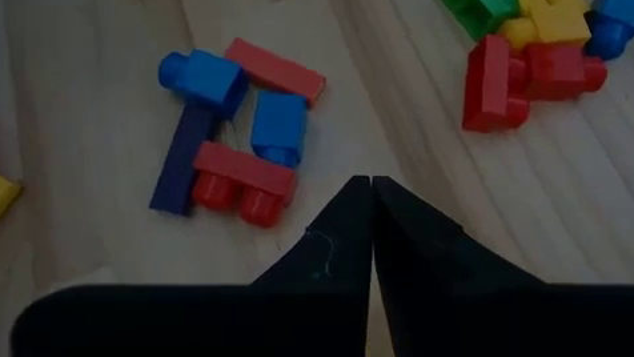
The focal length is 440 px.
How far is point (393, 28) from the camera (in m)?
0.351
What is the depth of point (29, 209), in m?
0.293
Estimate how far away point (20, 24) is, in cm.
34.8
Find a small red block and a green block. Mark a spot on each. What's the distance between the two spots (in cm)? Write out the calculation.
Small red block: at (569, 75), depth ≈ 30.2 cm
Green block: at (482, 3), depth ≈ 32.2 cm
Offset across the image ≈ 7.8 cm
Depth offset = 32.2 - 30.2 = 2.0 cm
Distance = sqrt(offset across the image^2 + depth offset^2) = sqrt(7.8^2 + 2.0^2) = 8.1 cm
